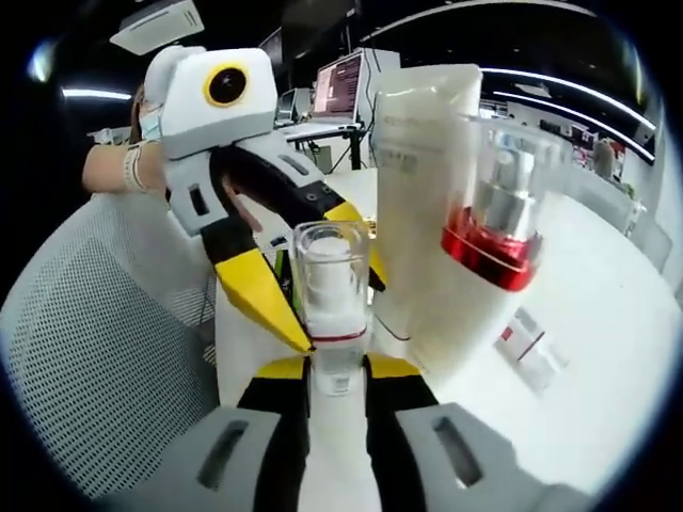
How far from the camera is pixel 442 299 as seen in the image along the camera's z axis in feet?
0.27

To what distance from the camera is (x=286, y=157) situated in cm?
13.0

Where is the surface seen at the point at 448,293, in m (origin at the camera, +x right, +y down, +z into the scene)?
(0.042, 0.015, 0.079)

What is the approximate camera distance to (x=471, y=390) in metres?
0.12

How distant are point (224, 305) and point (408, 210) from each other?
20.7cm

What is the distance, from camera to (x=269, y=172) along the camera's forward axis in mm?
121

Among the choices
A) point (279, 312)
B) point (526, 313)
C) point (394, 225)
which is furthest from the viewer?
point (526, 313)

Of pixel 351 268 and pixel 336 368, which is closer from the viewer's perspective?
pixel 351 268

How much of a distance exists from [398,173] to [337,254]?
5.3cm

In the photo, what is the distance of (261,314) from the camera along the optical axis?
8.1cm

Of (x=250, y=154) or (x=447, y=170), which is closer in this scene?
(x=447, y=170)

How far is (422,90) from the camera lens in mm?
70

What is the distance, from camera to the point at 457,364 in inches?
3.35

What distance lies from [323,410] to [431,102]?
0.18 metres

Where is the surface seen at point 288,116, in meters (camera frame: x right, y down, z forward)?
(-0.344, -0.948, 1.292)

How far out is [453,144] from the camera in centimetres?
6.9

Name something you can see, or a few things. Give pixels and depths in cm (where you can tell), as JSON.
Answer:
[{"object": "clear cap", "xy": [334, 288]}, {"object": "red collar", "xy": [486, 259], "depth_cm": 5.9}, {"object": "tall frosted white tube", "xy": [417, 182], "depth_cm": 9.0}, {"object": "grey mesh chair", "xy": [96, 352]}]

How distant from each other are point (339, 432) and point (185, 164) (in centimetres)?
19.3
